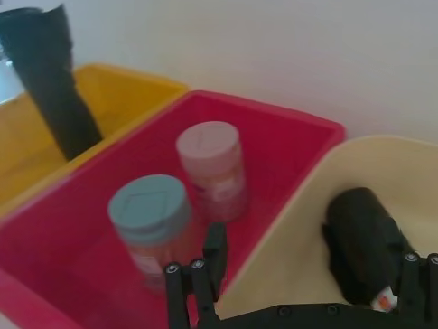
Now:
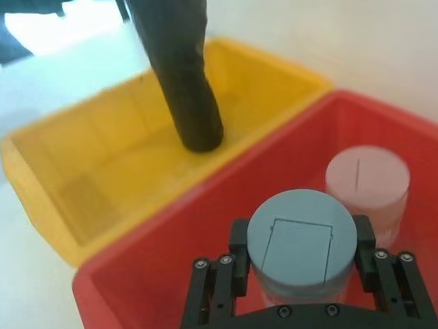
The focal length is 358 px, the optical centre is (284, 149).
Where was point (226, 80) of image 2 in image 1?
[103, 101]
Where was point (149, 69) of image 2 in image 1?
[23, 94]
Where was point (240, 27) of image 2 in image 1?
[114, 56]
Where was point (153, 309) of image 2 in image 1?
[42, 284]
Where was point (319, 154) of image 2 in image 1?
hidden
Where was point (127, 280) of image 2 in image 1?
[13, 255]
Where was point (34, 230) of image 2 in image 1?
out of view
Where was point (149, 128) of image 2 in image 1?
[29, 149]
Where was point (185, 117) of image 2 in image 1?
[62, 130]
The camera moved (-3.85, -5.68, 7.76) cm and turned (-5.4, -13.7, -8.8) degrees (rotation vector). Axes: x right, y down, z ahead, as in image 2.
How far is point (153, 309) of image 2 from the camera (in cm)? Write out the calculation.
Match in image 1: (42, 284)
Lens distortion: small
Corrected for the turn = (42, 284) rotated by (5.4, 13.7, 8.8) degrees = (143, 206)
Shift in y = 206 − 309 = -103 px
Pixels from centre = 206 − 149 = 57 px
Depth = (focal length × move down − pixels from centre × move ahead) / shift = (358 × (-5.68) − 57 × 7.76) / (-103) = (-2033.44 − 442.32) / (-103) = -2475.76 / (-103) = 24.0 cm
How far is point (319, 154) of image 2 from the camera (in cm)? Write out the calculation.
Match in image 1: hidden, so can't triangulate
Depth ≈ 31.9 cm
